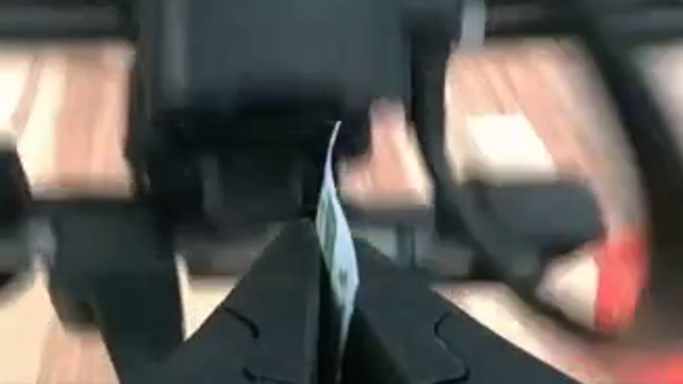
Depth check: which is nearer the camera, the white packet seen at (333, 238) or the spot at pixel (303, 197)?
The white packet seen at (333, 238)

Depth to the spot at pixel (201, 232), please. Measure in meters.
About 0.163 m

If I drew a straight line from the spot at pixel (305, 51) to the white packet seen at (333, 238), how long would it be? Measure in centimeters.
About 4.1 cm

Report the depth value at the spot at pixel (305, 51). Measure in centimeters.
About 12.1 cm

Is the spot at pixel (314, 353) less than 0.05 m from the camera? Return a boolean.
False

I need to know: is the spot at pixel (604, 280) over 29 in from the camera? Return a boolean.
False

